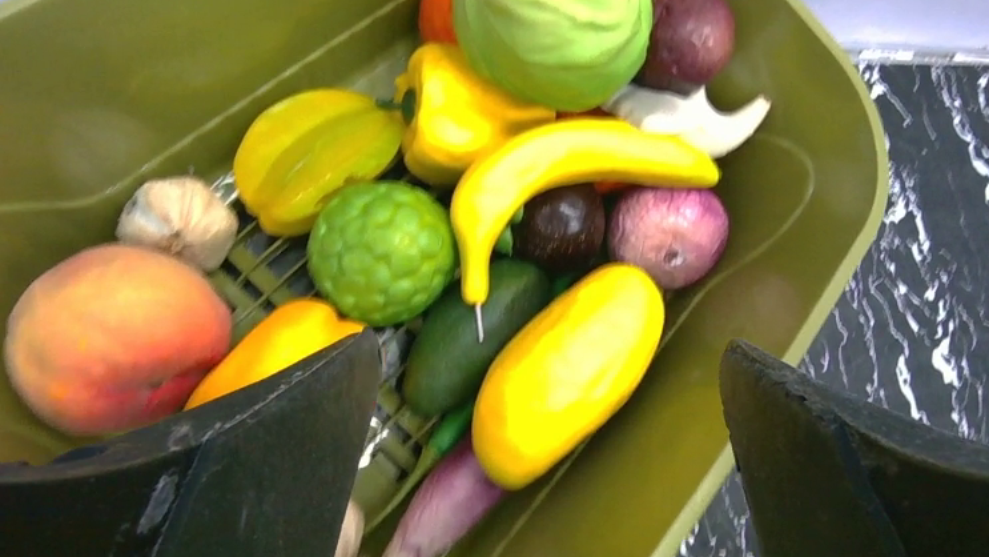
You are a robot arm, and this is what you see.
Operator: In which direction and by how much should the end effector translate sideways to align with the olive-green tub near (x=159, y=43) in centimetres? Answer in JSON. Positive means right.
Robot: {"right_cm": -15}
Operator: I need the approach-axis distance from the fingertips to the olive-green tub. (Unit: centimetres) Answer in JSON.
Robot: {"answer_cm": 13}
